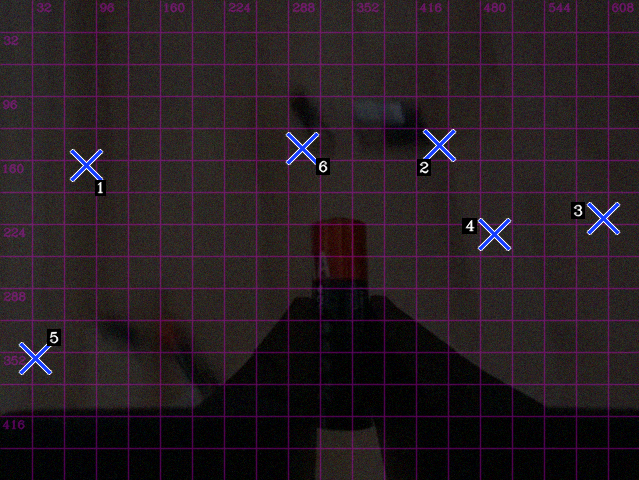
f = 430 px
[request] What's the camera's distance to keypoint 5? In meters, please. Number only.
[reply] 0.294
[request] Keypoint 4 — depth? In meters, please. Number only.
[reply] 0.301
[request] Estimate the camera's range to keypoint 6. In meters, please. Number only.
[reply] 0.317
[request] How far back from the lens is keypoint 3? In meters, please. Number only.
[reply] 0.301
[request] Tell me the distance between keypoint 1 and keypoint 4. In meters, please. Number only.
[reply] 0.303
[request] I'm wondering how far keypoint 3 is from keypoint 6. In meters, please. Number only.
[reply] 0.213
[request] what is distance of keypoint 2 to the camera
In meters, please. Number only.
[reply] 0.314
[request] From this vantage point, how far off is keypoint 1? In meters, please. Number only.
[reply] 0.320
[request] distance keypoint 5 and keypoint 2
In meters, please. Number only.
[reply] 0.326
